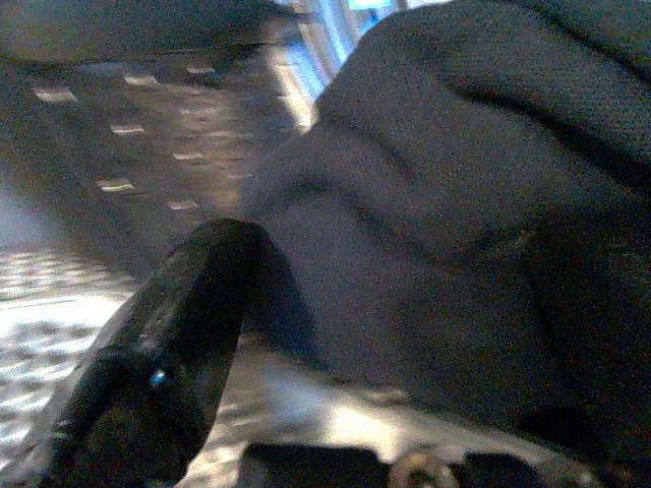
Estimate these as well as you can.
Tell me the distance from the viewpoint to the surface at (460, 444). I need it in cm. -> 7.7 cm
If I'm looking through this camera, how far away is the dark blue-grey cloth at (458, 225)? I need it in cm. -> 8.5 cm
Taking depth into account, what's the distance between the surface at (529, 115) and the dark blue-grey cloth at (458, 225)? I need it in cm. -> 2.5 cm
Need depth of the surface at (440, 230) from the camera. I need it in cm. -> 8.5 cm
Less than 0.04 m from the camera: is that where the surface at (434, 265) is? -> No
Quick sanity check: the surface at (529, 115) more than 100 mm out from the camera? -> No
